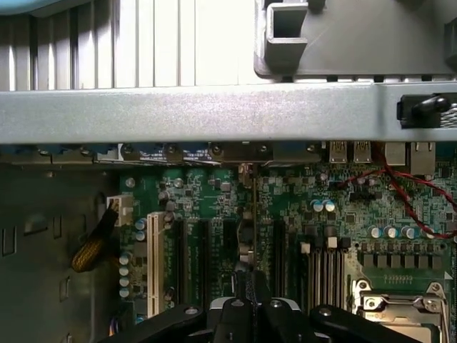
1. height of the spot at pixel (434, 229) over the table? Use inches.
around 0.0 inches
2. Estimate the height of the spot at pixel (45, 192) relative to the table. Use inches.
around 3.3 inches
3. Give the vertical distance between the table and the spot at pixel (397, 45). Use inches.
around 0.0 inches
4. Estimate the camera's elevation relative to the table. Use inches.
around 9.4 inches
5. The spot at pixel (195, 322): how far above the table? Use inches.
around 5.5 inches
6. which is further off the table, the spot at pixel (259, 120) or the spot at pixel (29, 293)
the spot at pixel (259, 120)
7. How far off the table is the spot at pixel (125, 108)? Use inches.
around 6.2 inches
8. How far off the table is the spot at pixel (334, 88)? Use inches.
around 6.2 inches
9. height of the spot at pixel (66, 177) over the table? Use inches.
around 2.5 inches
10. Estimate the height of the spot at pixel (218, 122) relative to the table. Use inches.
around 6.2 inches
